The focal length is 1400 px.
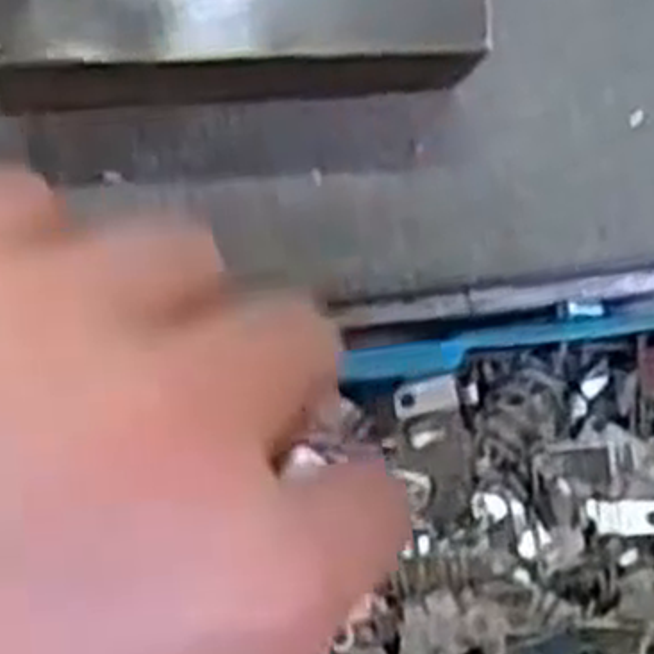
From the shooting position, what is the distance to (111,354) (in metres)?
0.170

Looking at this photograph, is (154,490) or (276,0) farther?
(276,0)

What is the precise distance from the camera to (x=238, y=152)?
9.66 inches

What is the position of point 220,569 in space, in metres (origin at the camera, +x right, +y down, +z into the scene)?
(-0.013, 0.029, 0.168)

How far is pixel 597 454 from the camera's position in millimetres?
267

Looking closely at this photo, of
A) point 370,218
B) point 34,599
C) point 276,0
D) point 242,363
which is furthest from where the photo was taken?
point 370,218

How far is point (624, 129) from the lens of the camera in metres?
0.254

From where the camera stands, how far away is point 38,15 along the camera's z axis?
217 mm

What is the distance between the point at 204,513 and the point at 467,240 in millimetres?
98

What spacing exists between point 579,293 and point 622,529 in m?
0.045

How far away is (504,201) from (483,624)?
0.261 feet

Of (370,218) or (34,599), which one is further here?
(370,218)

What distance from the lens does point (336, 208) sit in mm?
247

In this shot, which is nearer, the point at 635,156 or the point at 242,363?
the point at 242,363

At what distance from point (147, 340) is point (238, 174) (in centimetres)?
7.6

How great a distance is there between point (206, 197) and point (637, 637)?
0.113 m

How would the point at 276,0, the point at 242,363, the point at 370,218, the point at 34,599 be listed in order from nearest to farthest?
the point at 34,599
the point at 242,363
the point at 276,0
the point at 370,218

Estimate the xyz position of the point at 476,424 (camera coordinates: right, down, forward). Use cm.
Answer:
(2.8, 1.8, 26.7)

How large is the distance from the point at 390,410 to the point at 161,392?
99 millimetres

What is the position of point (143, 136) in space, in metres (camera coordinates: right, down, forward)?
(-0.032, -0.033, 0.242)

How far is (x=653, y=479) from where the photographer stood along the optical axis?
0.265 metres

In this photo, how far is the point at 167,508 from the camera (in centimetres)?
16.7

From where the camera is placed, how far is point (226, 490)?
17.2cm
